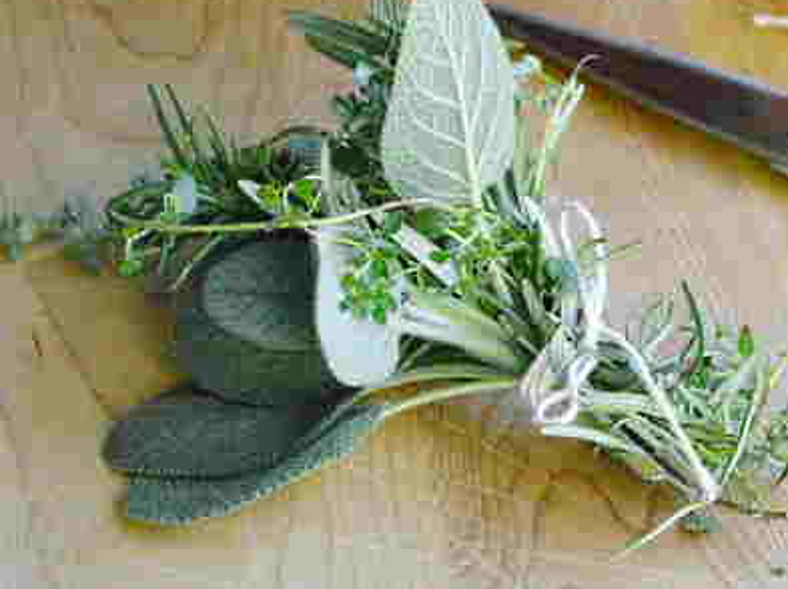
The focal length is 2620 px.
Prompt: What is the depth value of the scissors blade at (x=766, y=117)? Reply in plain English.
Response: About 526 mm.

